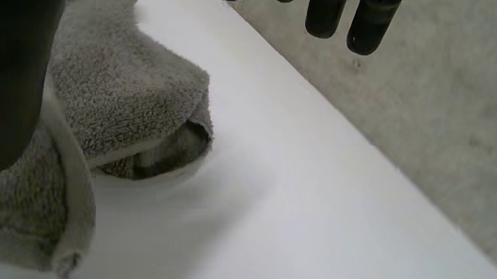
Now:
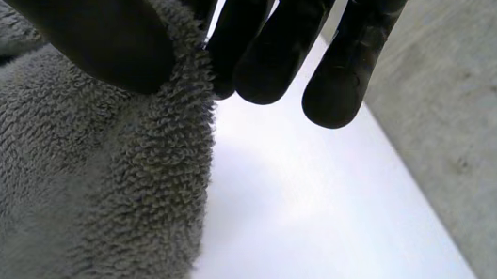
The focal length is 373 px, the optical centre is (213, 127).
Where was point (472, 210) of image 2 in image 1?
[375, 103]
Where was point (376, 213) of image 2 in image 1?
[294, 127]
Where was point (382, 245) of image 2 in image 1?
[308, 155]
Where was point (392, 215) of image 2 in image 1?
[309, 126]
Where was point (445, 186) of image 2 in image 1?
[347, 89]
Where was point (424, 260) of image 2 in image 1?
[348, 160]
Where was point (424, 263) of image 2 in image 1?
[348, 162]
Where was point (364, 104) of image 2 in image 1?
[257, 33]
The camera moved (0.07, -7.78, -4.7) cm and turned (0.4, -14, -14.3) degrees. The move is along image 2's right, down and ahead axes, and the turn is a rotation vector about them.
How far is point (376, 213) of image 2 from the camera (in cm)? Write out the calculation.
Match in image 1: (294, 127)
Lens distortion: small
Corrected for the turn = (294, 127) rotated by (-0.4, 14, 14.3) degrees = (393, 164)
Disparity in y = 164 − 213 = -49 px
Pixels from centre = 164 − 127 = 37 px
Depth = (focal length × move down − pixels from centre × move ahead) / disparity = (373 × (-7.78) − 37 × (-4.7)) / (-49) = (-2901.94 − (-173.9)) / (-49) = -2728.04 / (-49) = 55.7 cm
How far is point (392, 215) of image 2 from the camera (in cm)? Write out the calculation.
Match in image 1: (309, 126)
Lens distortion: small
Corrected for the turn = (309, 126) rotated by (-0.4, 14, 14.3) degrees = (410, 167)
Disparity in y = 167 − 215 = -48 px
Pixels from centre = 167 − 127 = 40 px
Depth = (focal length × move down − pixels from centre × move ahead) / disparity = (373 × (-7.78) − 40 × (-4.7)) / (-48) = (-2901.94 − (-188)) / (-48) = -2713.94 / (-48) = 56.5 cm
